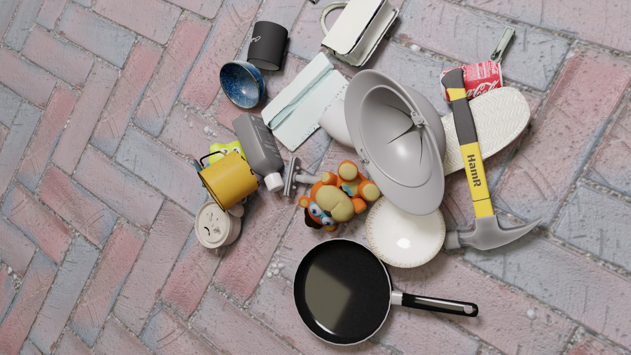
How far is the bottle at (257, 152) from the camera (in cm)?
98.8
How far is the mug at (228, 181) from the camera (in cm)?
95.5
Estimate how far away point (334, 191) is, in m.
0.85
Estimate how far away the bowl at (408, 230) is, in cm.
85.3
